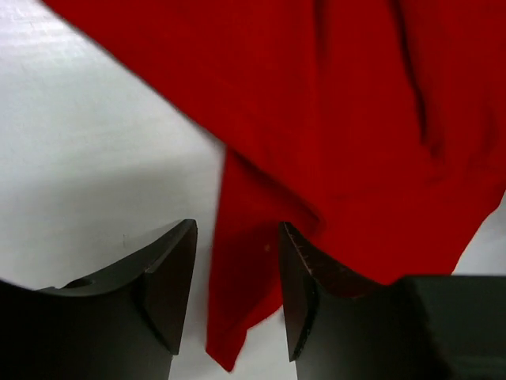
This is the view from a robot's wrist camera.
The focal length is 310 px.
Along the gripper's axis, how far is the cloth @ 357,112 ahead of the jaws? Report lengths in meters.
The gripper's remaining advance to be level with the cloth @ 357,112 is 0.063 meters.
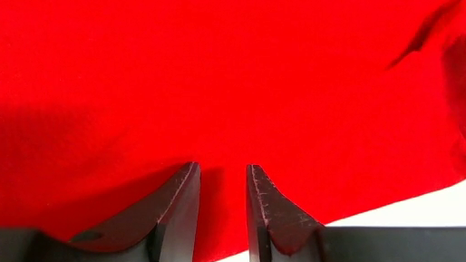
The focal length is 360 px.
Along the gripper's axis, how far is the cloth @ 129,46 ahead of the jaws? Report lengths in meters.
The gripper's remaining advance to be level with the cloth @ 129,46 is 0.033 meters.
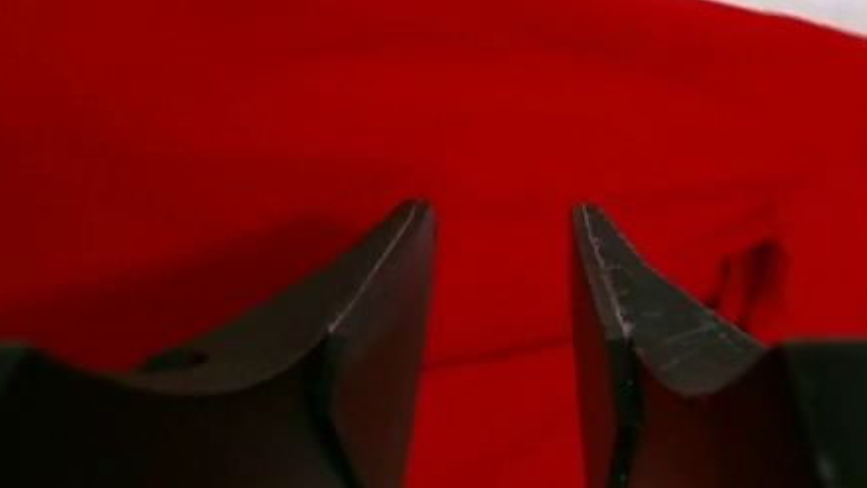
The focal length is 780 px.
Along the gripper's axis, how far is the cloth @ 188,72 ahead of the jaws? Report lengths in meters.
The gripper's remaining advance to be level with the cloth @ 188,72 is 0.017 meters.
